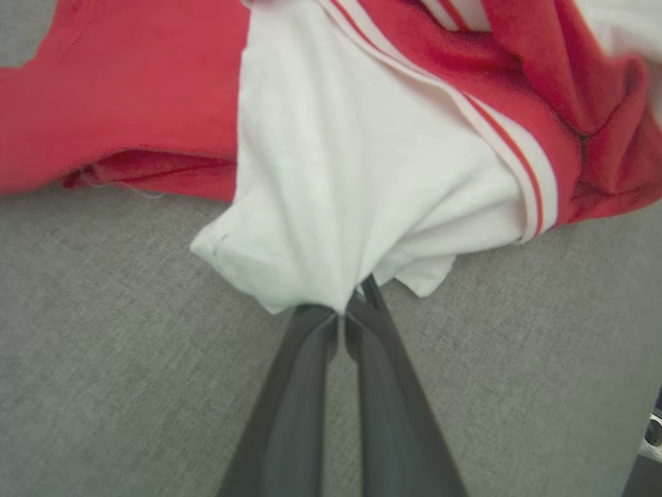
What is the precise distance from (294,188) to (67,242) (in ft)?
0.31

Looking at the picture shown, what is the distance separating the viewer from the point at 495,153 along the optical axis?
114 millimetres

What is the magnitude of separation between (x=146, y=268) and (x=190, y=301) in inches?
0.83

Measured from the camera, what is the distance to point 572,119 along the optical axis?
0.12m

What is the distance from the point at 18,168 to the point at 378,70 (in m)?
0.12

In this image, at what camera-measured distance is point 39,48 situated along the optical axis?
0.13 metres

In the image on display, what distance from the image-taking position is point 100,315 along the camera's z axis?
11.9 centimetres

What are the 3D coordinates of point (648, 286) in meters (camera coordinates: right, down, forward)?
(0.152, 0.018, 0.156)

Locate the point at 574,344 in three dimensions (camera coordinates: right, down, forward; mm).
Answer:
(106, 42, 145)

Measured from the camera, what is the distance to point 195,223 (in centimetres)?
13.1

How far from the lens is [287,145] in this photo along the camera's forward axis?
9.7 centimetres

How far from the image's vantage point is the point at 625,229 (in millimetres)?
161

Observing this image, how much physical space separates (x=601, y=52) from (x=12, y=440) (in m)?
0.24

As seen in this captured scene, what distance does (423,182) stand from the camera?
106 millimetres

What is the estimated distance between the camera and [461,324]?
0.14 metres

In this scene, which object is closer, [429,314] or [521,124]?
[521,124]

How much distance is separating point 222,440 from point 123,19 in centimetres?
17.5

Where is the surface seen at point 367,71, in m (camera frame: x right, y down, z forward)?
(0.013, -0.063, 0.117)

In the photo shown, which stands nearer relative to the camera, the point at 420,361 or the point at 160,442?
the point at 160,442

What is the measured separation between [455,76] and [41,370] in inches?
7.22

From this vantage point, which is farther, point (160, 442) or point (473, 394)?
point (473, 394)
